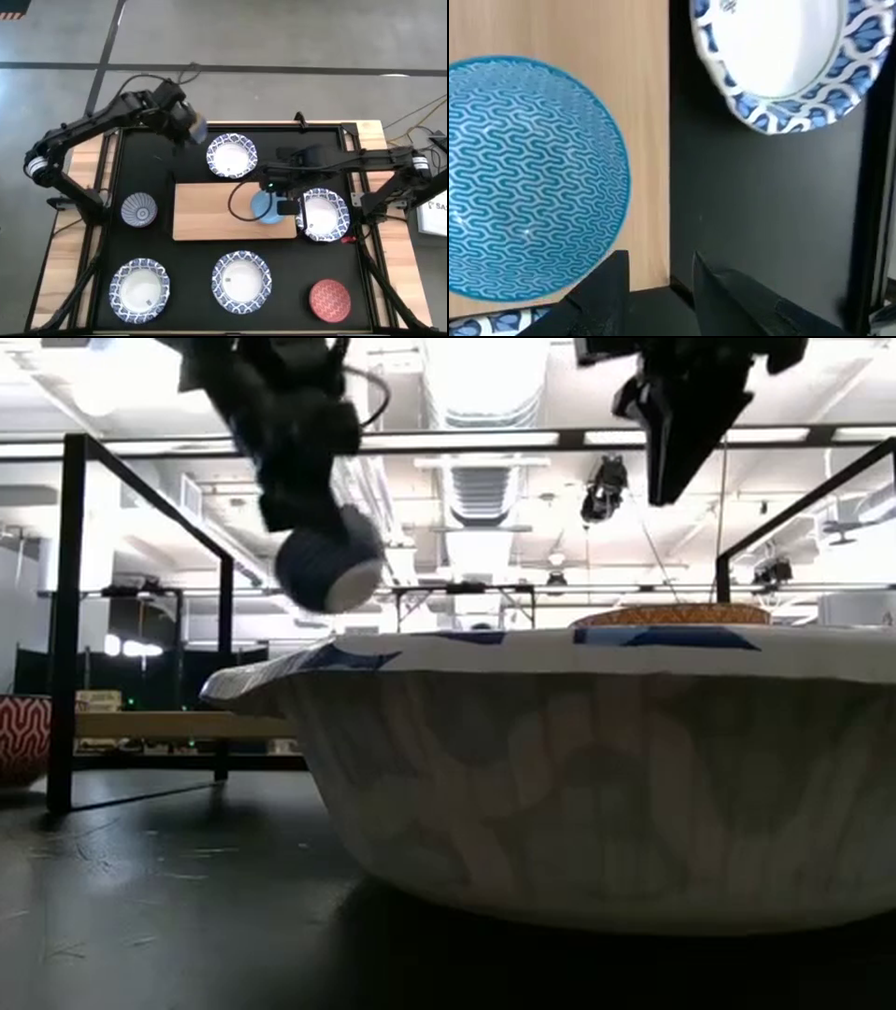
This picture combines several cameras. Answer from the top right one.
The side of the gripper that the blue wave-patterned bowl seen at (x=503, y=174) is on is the left.
